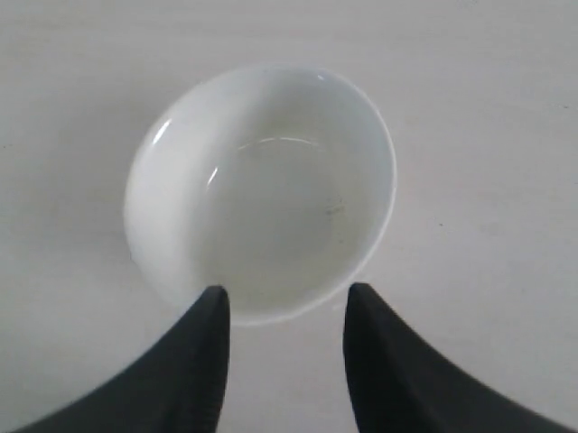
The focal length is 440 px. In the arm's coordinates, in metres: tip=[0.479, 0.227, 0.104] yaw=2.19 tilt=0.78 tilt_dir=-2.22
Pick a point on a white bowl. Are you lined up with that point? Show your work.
White bowl: at (262, 185)
Spot straight below the gripper: (342, 343)
Error right in the picture ≈ -0.045 m
Error up in the picture ≈ 0.089 m
Picture right, in the arm's axes = (cos(yaw), sin(yaw)) = (cos(2.19), sin(2.19)) = (-0.580, 0.814)
Picture up, in the arm's axes = (-sin(yaw), cos(yaw)) = (-0.814, -0.580)
Move = error right × picture right + error up × picture up = -0.045 × (-0.580, 0.814) + 0.089 × (-0.814, -0.580) = (-0.046, -0.088) m
Target = tip + move = (0.479, 0.227) + (-0.046, -0.088) = (0.433, 0.139) m
Distance to move = √((-0.046)² + (-0.088)²) = 0.099 m
Lined up (within 0.02 m)? 0.099 ≥ 0.02, so no
